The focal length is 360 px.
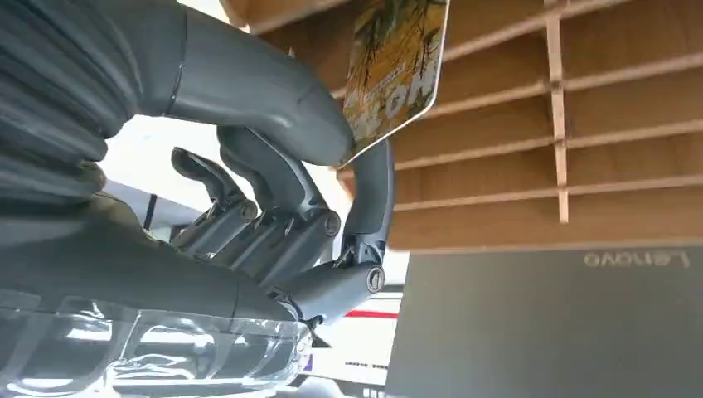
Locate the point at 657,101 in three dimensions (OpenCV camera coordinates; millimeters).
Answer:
(110, -36, 128)

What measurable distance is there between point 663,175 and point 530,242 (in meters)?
0.060

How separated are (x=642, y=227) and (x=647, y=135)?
2.15 inches

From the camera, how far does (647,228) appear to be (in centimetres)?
15.8

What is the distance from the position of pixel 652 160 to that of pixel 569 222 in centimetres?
4.4

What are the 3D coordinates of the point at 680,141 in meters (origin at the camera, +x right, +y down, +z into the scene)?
(0.130, -0.024, 0.141)

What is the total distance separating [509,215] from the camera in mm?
188

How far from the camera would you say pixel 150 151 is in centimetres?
40.4

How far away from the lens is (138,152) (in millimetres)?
412

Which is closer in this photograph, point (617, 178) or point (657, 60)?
point (657, 60)

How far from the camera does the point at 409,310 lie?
316 millimetres

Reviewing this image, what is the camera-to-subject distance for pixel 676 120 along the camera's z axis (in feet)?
0.399

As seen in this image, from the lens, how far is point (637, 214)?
0.532ft

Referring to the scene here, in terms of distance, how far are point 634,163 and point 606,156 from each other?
0.034 feet

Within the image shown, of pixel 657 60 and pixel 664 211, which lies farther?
pixel 664 211

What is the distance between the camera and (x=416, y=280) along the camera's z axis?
324 mm

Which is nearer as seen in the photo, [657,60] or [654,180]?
[657,60]
